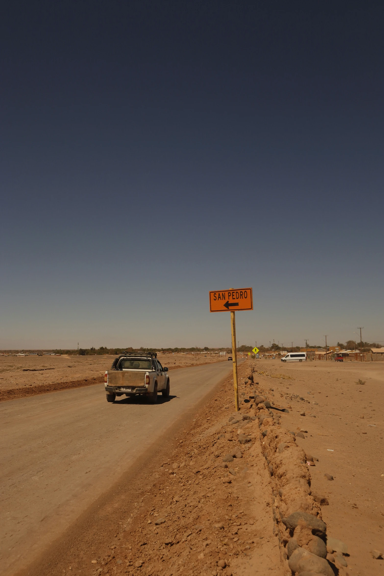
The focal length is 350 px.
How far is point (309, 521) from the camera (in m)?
3.066
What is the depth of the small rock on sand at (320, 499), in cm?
393.8
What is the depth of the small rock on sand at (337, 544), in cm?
301.0
